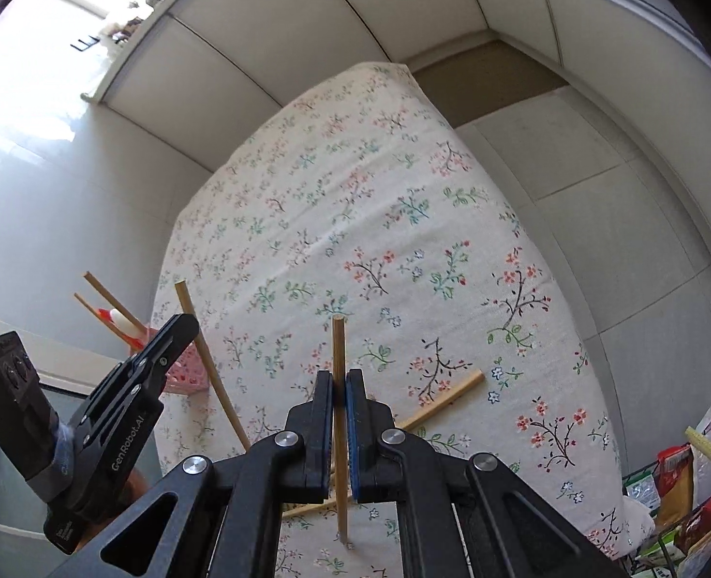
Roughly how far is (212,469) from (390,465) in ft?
0.151

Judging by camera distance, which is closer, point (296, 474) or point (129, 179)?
point (296, 474)

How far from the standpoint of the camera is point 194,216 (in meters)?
0.576

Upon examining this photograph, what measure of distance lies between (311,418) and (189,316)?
0.462 feet

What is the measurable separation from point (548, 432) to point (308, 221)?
1.118 feet

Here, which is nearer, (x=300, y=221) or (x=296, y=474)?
(x=296, y=474)

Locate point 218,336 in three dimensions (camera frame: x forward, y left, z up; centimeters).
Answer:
(38.3, 19.2, -6.5)

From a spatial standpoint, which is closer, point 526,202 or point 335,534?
point 335,534

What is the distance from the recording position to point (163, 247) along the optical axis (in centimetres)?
74.2

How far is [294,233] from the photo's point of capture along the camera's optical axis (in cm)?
37.5

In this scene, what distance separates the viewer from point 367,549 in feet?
0.628

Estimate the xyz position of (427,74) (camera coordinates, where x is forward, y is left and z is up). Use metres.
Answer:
(0.838, -0.266, 0.768)

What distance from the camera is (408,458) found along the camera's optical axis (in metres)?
0.065

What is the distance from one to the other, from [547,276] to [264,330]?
0.995 ft

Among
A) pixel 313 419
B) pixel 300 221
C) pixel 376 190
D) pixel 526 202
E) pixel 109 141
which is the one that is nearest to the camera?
pixel 313 419

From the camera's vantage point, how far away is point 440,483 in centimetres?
5.5

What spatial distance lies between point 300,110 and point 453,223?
396 mm

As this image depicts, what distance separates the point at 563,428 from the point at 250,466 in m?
0.210

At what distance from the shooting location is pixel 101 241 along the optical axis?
555 millimetres

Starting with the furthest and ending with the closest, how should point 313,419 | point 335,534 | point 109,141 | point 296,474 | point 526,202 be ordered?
1. point 109,141
2. point 526,202
3. point 335,534
4. point 313,419
5. point 296,474

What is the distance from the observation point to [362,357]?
0.264 meters

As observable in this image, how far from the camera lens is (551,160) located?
53.2cm

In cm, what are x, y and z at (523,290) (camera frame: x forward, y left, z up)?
(20.8, -13.2, 0.0)
